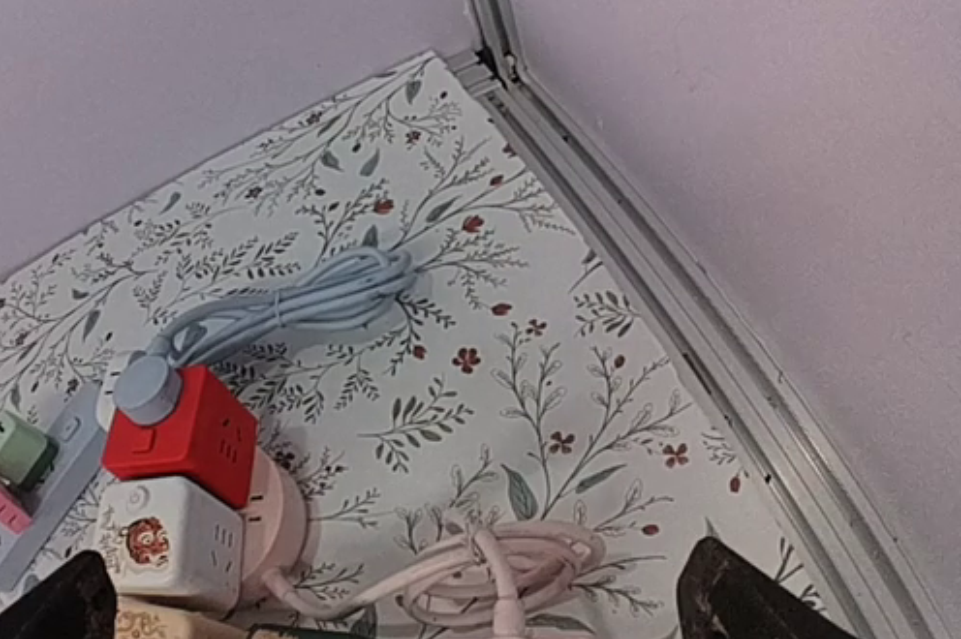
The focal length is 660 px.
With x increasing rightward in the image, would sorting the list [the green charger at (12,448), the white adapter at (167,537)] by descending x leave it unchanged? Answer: no
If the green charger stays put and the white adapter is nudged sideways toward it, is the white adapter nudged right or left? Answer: left
